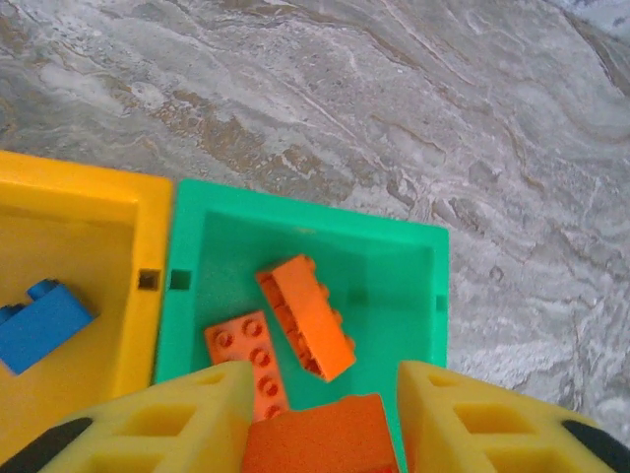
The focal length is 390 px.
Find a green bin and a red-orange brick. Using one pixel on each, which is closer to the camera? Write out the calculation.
Green bin: at (315, 225), depth ≈ 15.1 cm
Red-orange brick: at (320, 438), depth ≈ 7.9 cm
Comparison: 7.9 < 15.1
Closer: red-orange brick
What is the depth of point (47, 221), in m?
0.17
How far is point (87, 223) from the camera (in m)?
0.18
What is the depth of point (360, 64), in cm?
26.5
